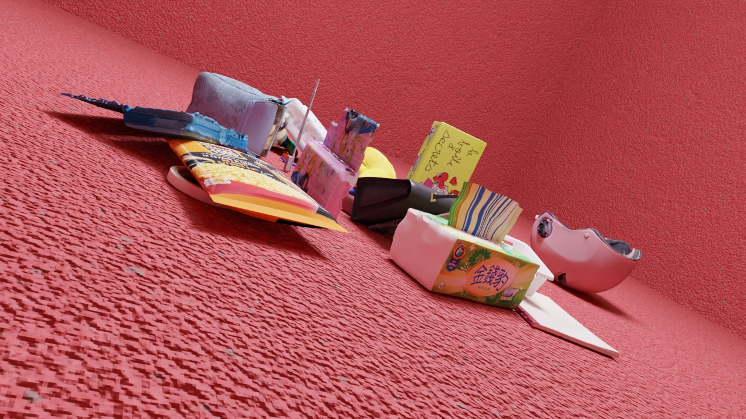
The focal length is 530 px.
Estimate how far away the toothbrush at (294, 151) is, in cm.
98.5
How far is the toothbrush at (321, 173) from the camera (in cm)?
110.0
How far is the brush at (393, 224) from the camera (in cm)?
80.7
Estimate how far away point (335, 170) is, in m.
0.801
